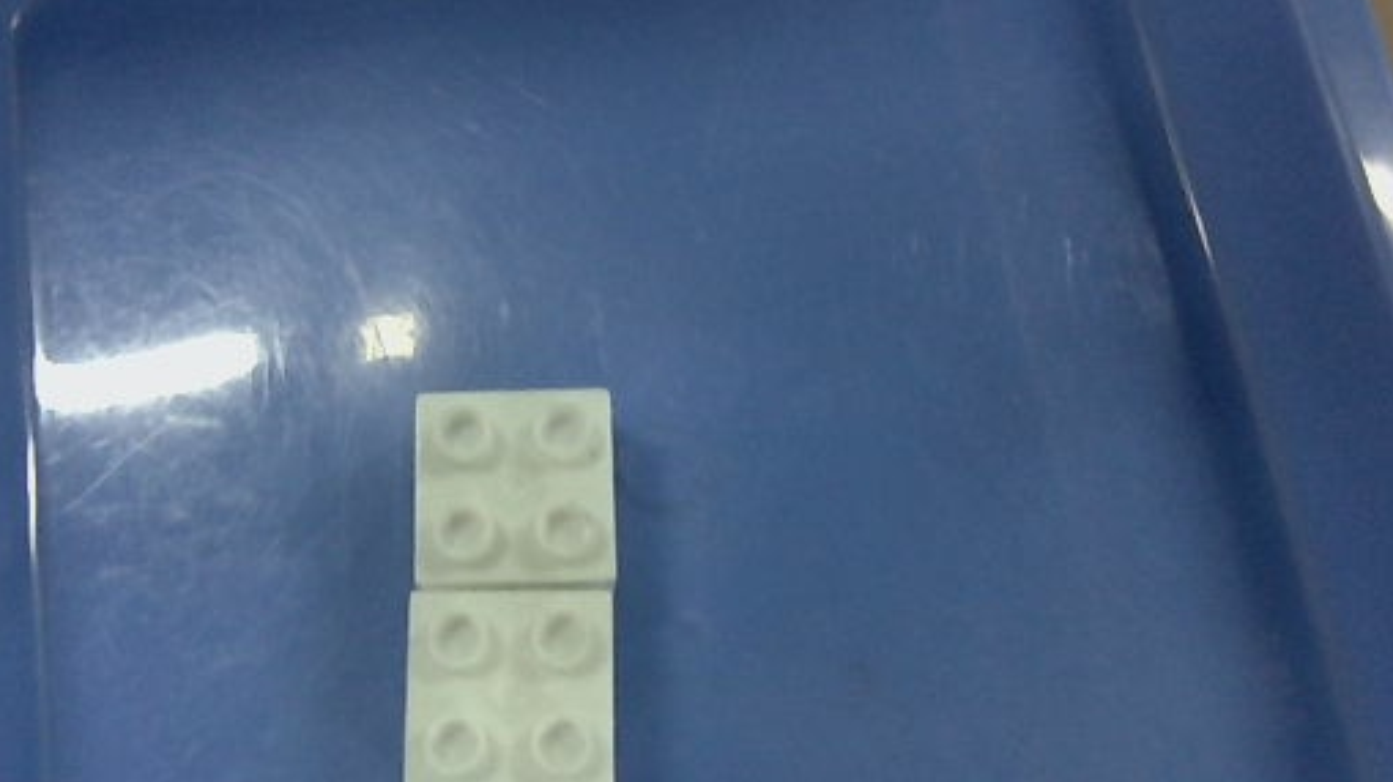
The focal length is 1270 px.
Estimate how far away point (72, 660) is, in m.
0.213
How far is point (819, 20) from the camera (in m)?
0.249
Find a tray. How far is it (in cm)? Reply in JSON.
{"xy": [931, 135], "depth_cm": 24.3}
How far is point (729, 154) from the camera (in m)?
0.241
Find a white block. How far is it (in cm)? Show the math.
Pixel: (507, 665)
Edges: (409, 695), (611, 695)
Span in pixels = 611 - 409 = 202 px
Real span ≈ 3.1 cm
Distance = focal length * real span / span in pixels = 1270 * 3.1 / 202 = 19.5 cm
